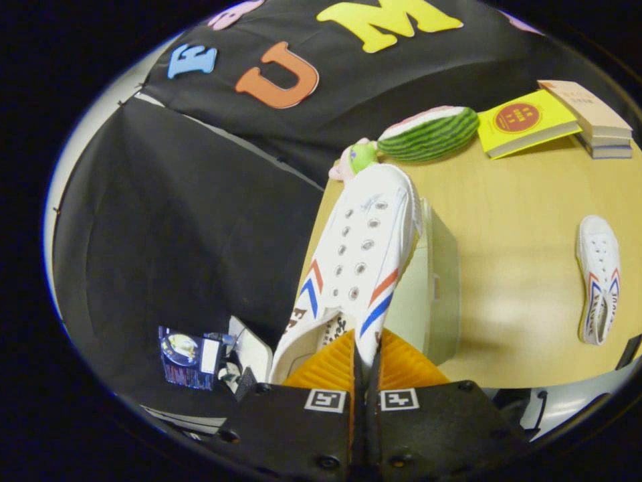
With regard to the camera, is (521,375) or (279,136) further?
(279,136)

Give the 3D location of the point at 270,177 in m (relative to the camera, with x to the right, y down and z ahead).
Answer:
(-0.279, -0.380, 1.105)

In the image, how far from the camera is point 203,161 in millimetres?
908

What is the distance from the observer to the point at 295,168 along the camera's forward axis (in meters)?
1.177

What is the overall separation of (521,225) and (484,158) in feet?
0.809

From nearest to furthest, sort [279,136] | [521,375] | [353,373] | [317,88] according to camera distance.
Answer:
[353,373], [521,375], [317,88], [279,136]

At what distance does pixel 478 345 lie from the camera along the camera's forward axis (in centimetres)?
27.0

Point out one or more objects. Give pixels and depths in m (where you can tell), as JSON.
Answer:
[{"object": "box", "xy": [435, 288], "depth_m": 0.254}, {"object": "white shoe", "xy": [360, 258]}]

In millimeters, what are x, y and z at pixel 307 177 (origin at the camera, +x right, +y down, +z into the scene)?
(-91, -421, 1223)

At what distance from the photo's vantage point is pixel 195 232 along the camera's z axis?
95.5 centimetres

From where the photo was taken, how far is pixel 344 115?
73.9 cm

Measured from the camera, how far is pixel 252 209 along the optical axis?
1.088m

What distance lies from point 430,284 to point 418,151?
16.89 inches

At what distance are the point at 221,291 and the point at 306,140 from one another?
3.133 feet

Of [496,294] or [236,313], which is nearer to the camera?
[496,294]

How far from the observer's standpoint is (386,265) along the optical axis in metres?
0.125

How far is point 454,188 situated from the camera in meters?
0.450

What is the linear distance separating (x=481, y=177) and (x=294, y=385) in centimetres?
56.3
